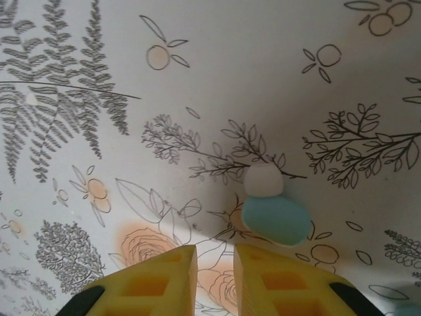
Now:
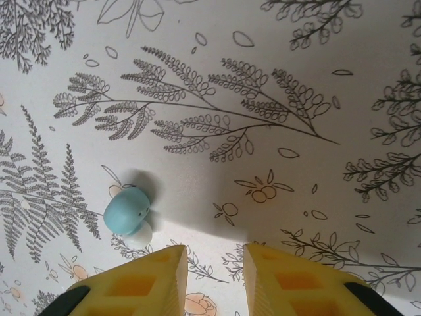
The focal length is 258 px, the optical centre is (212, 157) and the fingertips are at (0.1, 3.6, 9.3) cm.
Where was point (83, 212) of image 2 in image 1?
[107, 97]
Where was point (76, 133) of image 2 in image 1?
out of view
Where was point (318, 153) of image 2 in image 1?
out of view
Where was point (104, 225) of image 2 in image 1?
[135, 114]
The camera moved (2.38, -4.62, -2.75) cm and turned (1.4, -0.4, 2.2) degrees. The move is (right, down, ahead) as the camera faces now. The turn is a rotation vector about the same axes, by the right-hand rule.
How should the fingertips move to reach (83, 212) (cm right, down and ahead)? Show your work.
Match in image 1: (107, 97)
Lens distortion: small
Corrected for the turn = (107, 97) rotated by (-1.4, 0.4, -2.2) degrees = (108, 108)
Parallax in y = 108 - 212 = -104 px
Pixels from centre = 108 - 157 = -49 px
Depth = (focal length × move down - pixels from centre × move ahead) / parallax = (258 × (-4.62) - (-49) × (-2.75)) / (-104) = (-1191.96 - 134.75) / (-104) = -1326.71 / (-104) = 12.8 cm
Right of the camera = (x - centre x) × depth / focal length = (83 - 212) × 12.8 / 258 = -6.4 cm
Down from the camera = (y - centre y) × depth / focal length = (212 - 157) × 12.8 / 258 = 2.7 cm
From the fingertips = (right, down, depth) - fingertips = (-6.4, 2.7, 12.8) - (0.1, 3.6, 9.3) = (-6.5, -0.9, 3.5) cm
Between the fingers? no
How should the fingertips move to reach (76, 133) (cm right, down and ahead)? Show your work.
Match in image 1: out of view, so can't triangulate
Depth ≈ 11.0 cm
Right of the camera = (x - centre x) × depth / focal length = (76 - 212) × 11.0 / 258 = -5.8 cm
Down from the camera = (y - centre y) × depth / focal length = (133 - 157) × 11.0 / 258 = -1.0 cm
From the fingertips = (right, down, depth) - fingertips = (-5.8, -1.0, 11.0) - (0.1, 3.6, 9.3) = (-5.9, -4.6, 1.7) cm
Between the fingers? no
